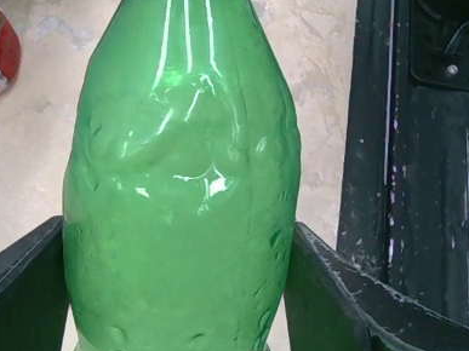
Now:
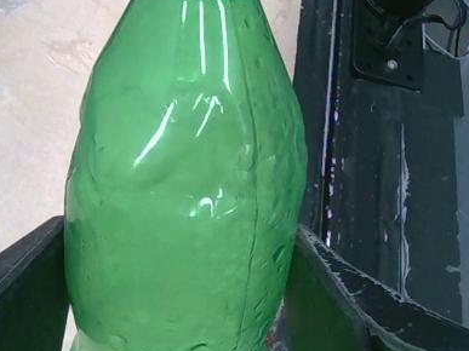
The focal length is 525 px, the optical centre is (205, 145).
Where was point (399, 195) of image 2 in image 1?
[466, 200]
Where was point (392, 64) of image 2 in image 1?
[452, 69]
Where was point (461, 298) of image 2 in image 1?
out of view
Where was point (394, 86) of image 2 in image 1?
[456, 91]
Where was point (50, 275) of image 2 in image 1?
on the gripper
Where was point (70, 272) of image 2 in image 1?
on the gripper
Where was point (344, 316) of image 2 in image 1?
on the gripper
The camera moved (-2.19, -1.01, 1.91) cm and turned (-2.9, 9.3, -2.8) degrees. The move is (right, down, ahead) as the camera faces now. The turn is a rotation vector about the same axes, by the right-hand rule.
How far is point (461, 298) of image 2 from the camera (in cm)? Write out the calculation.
Match in image 1: out of view, so can't triangulate
Depth ≈ 39.9 cm
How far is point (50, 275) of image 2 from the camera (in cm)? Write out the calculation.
Match in image 1: it moves with the camera, so can't triangulate
Depth ≈ 12.1 cm
